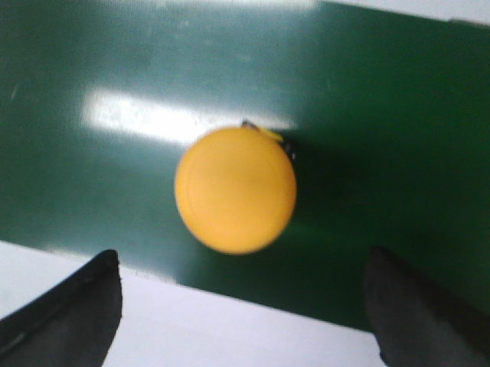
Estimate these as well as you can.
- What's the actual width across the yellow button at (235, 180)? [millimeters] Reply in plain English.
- The physical width of the yellow button at (235, 180) comes out to 40 millimeters.
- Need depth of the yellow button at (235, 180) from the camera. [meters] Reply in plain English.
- From the viewpoint of this photo, the yellow button at (235, 180) is 0.119 meters away.
